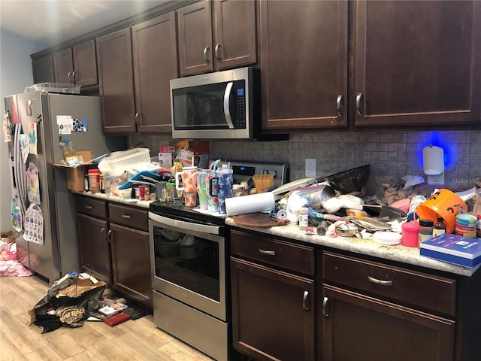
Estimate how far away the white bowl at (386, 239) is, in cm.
158.8
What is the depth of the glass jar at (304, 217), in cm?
186.6
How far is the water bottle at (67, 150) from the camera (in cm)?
332.0
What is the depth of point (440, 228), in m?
1.511
